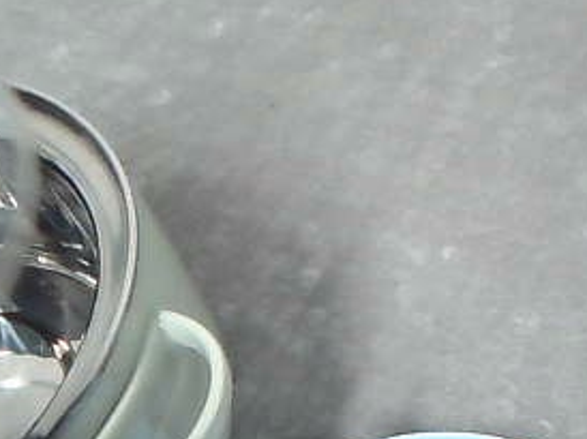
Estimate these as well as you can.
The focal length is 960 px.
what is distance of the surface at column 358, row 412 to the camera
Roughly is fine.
Approximately 417 mm
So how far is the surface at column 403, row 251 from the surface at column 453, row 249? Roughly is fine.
Approximately 24 mm
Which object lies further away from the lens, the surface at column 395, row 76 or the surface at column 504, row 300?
The surface at column 395, row 76
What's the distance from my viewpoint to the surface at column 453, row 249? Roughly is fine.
Approximately 466 mm
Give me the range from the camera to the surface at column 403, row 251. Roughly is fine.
Approximately 472 mm
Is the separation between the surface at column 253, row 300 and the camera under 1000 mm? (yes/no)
Yes
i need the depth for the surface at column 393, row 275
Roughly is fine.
Approximately 464 mm
